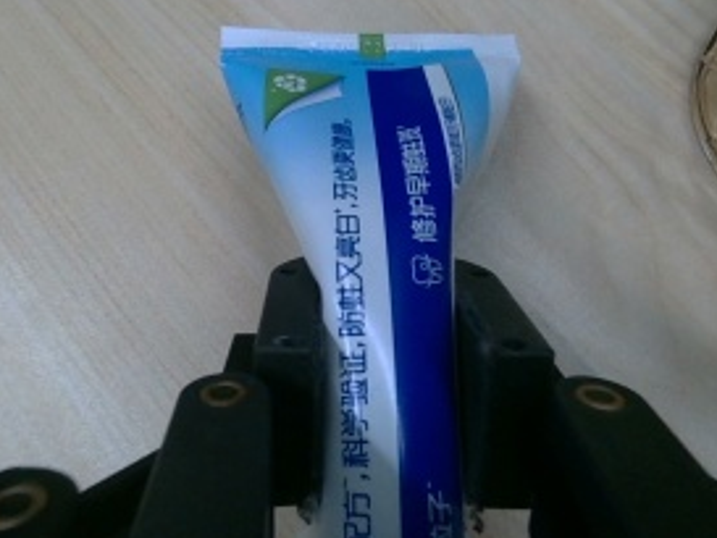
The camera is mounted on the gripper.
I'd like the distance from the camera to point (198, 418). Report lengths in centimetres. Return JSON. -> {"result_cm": 6.4}
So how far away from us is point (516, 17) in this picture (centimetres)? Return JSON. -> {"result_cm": 13.9}
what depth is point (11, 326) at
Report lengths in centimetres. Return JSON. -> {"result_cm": 11.7}
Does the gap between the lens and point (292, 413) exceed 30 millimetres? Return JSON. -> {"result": true}
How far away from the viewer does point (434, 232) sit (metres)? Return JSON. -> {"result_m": 0.082}
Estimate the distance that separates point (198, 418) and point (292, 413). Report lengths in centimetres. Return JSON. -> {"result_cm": 1.4}
